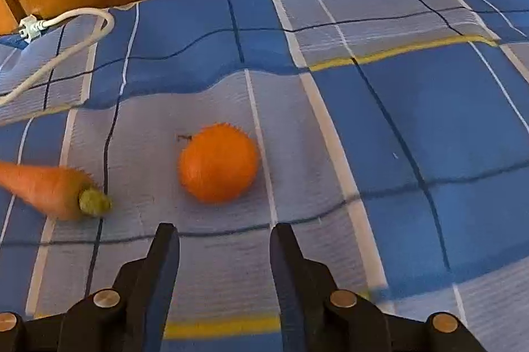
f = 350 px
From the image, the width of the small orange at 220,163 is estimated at 3.9 cm.
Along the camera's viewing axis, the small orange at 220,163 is 15.6 cm out.
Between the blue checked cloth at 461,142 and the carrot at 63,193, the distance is 22.2 cm.
